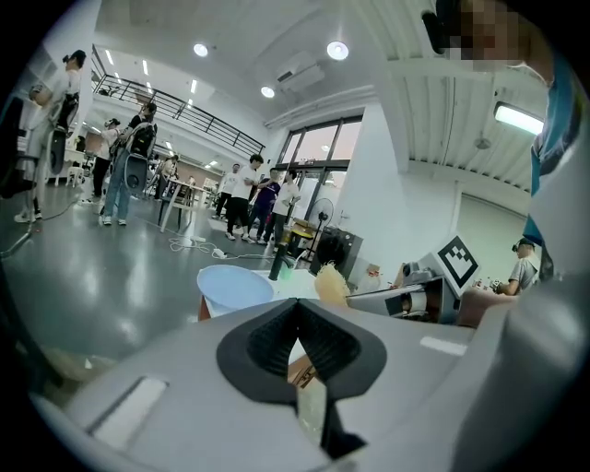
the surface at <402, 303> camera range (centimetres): 13
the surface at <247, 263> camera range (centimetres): 176
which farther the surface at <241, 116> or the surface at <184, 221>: surface at <241, 116>
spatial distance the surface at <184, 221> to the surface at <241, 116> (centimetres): 488
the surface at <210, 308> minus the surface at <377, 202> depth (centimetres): -210
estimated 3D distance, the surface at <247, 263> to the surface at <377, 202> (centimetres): 248
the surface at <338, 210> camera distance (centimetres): 294
